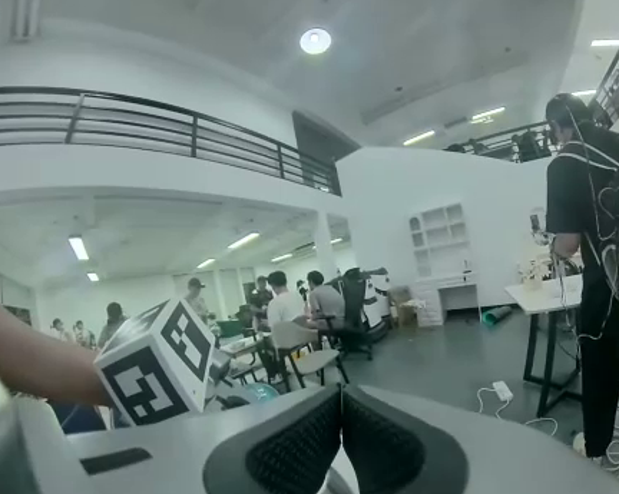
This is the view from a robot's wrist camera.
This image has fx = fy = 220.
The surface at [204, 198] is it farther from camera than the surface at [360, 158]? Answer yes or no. no
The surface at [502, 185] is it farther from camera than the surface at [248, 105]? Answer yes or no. no
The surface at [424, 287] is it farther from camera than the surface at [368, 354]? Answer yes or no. yes
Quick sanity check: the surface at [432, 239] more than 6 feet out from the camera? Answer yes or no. yes
